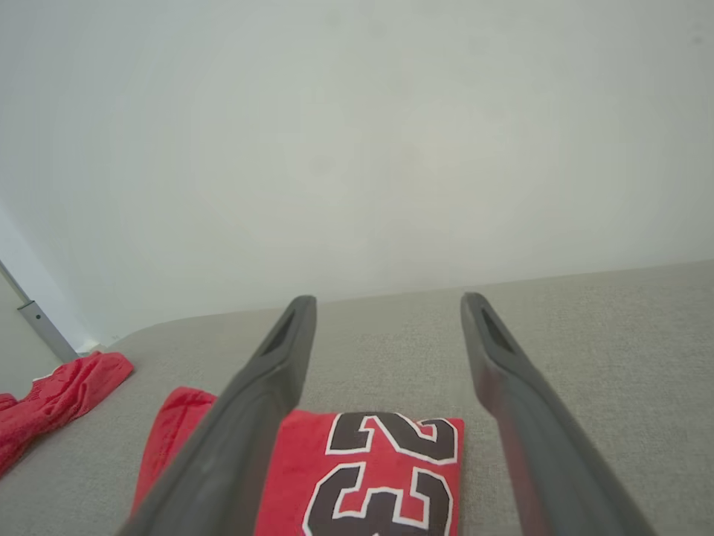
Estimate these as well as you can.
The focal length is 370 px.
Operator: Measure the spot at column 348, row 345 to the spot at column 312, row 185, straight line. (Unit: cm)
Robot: About 36.7 centimeters, straight-line.
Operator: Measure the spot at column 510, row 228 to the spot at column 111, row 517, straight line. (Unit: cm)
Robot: About 55.4 centimeters, straight-line.
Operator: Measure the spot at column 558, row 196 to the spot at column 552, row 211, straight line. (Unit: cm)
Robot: About 2.1 centimeters, straight-line.
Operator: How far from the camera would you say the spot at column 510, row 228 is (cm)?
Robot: The camera is 54.3 centimeters from the spot at column 510, row 228.
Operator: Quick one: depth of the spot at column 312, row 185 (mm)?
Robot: About 650 millimeters.
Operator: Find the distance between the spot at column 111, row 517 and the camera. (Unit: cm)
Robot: Close to 26.6 centimeters.
